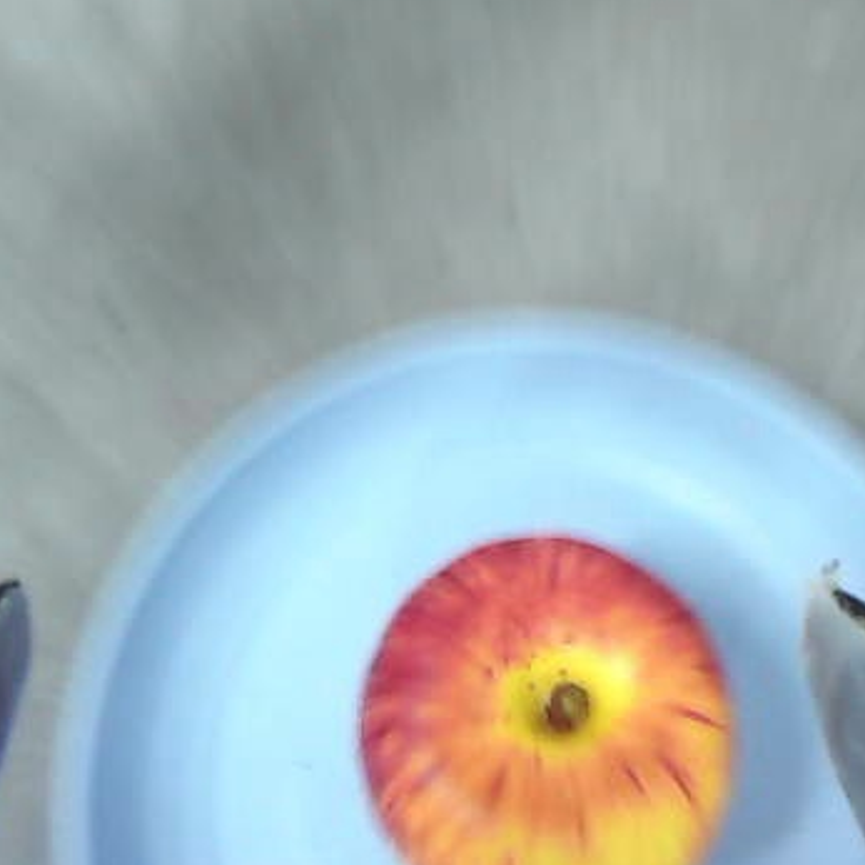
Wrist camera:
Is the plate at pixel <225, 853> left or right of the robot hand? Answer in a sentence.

With the gripper as reference, the plate at pixel <225, 853> sits to the left.

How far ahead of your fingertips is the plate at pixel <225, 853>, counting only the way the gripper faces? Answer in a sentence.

Along the tool axis, the plate at pixel <225, 853> sits beyond the tool tip by 8.8 cm.

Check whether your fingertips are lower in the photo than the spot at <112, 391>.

Yes.

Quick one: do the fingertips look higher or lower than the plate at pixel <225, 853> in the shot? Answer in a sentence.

In the shot, the fingertips appear higher than the plate at pixel <225, 853>.

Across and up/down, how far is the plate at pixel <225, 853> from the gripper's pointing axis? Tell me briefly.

Go 4.7 cm left and 11.9 cm down.

